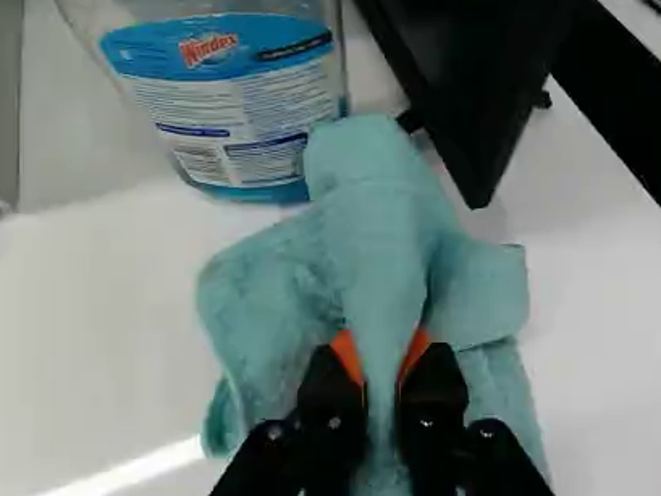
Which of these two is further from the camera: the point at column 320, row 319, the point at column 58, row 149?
The point at column 58, row 149
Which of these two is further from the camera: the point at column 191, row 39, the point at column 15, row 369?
The point at column 15, row 369
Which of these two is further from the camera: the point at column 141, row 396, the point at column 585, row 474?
The point at column 141, row 396
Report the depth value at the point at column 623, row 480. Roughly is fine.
163 millimetres
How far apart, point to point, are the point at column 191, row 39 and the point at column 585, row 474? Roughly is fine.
259 millimetres
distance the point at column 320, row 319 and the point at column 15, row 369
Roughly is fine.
173 millimetres
